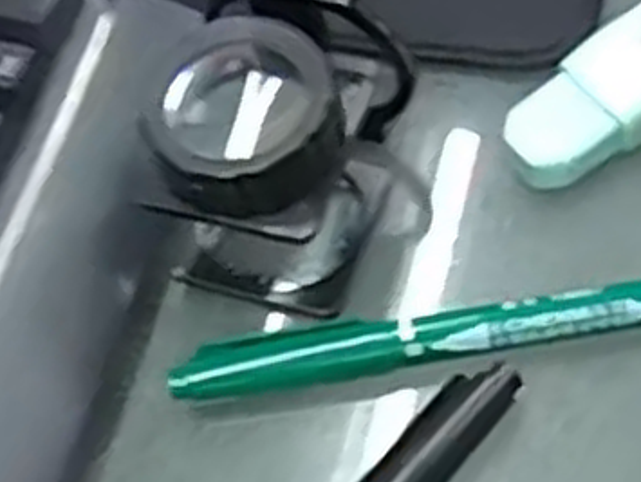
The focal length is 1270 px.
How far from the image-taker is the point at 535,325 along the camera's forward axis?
260 mm

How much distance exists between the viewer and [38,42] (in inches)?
11.65

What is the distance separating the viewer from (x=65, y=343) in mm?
274

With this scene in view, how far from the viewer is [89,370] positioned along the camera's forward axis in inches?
10.80

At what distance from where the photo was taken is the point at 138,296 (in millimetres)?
286

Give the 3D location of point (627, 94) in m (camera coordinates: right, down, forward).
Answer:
(0.068, -0.032, 0.283)

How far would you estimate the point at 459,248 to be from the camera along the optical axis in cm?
29.2

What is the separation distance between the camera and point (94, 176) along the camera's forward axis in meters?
0.289

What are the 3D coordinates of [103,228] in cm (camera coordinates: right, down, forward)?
(-4.9, -0.3, 28.7)

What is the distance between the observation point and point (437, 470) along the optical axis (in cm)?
25.0

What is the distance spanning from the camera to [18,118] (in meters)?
0.288
